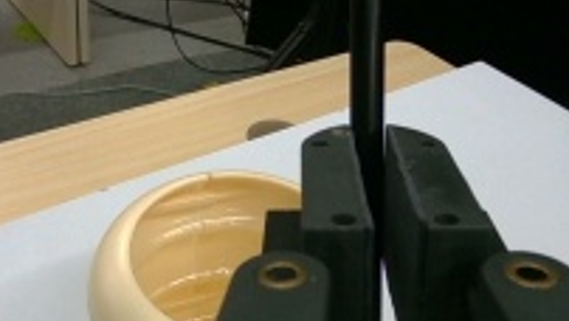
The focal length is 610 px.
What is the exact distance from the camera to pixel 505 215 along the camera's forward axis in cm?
41.6

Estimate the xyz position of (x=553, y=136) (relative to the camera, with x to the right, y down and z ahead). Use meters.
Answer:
(0.230, -0.020, 0.510)

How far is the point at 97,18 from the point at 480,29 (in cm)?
140.1

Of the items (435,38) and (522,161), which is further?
(435,38)

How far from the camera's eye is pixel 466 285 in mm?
78

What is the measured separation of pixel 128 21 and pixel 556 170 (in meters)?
1.858

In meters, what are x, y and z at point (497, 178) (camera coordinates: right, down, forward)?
(0.159, 0.014, 0.448)

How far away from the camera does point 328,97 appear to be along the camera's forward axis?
553mm

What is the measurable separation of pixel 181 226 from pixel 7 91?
1596 mm

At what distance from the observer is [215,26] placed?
2.125 m

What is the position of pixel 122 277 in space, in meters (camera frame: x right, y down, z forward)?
(-0.052, 0.038, 0.204)

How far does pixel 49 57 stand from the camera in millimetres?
1846

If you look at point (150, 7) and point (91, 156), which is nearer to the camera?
point (91, 156)

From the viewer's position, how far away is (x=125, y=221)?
0.224 metres

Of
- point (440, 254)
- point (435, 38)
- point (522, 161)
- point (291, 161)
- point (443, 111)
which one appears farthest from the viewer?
point (435, 38)

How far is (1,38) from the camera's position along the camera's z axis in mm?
1894

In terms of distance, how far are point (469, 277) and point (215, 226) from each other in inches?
7.90

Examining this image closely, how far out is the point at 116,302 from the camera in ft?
0.654

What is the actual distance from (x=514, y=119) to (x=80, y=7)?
1457 mm

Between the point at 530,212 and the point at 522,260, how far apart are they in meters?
0.381

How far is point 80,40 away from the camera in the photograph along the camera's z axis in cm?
176.9

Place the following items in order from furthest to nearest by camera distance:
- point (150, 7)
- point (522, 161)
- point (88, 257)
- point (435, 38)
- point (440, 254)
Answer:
1. point (150, 7)
2. point (435, 38)
3. point (522, 161)
4. point (88, 257)
5. point (440, 254)
